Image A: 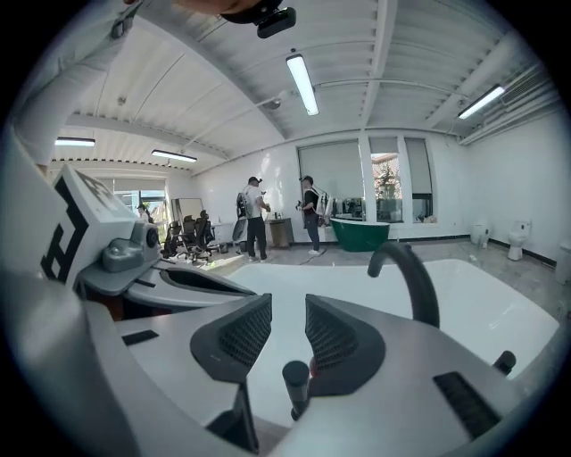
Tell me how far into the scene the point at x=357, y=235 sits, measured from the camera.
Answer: Approximately 2.41 m
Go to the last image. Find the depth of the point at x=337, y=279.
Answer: Approximately 0.77 m
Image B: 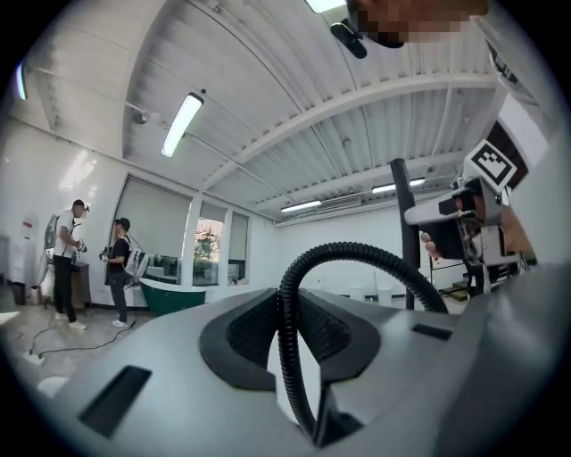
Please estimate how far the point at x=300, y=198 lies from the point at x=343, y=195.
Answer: Approximately 1.22 m
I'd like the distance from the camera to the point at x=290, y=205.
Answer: Approximately 3.91 m
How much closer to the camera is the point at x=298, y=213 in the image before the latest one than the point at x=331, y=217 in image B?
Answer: 0.81 m
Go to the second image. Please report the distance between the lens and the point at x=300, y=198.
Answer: Approximately 3.41 m
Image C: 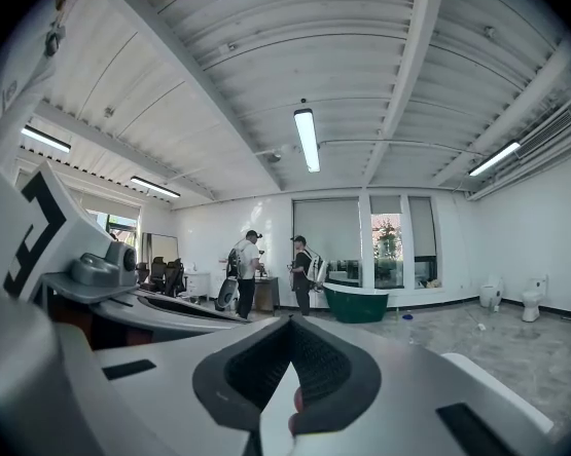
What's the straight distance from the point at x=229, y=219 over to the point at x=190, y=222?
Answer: Approximately 1.39 m
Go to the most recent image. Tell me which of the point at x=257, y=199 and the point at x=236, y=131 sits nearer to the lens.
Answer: The point at x=236, y=131
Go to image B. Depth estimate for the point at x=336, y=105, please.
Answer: Approximately 1.12 m
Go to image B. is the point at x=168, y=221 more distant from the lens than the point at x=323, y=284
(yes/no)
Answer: No
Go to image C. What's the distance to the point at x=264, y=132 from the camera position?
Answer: Approximately 2.02 m
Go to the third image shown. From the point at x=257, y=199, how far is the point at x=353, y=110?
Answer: Approximately 2.82 m
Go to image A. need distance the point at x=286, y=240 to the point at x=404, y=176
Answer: Approximately 3.25 m
